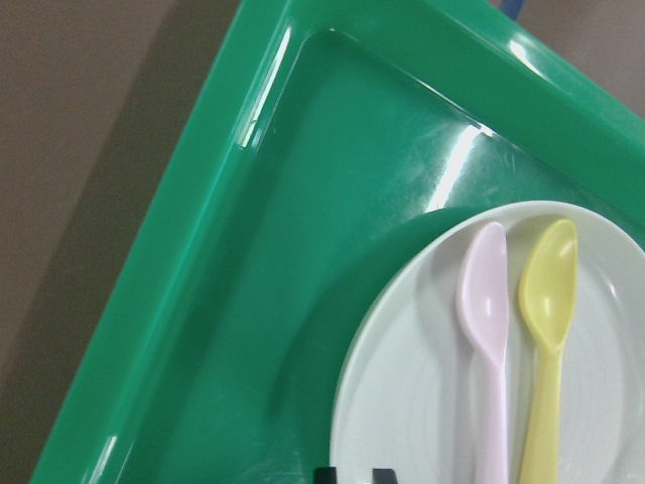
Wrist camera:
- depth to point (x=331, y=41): 17.5 cm.
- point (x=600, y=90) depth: 18.0 cm.
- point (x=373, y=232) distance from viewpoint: 18.5 cm.
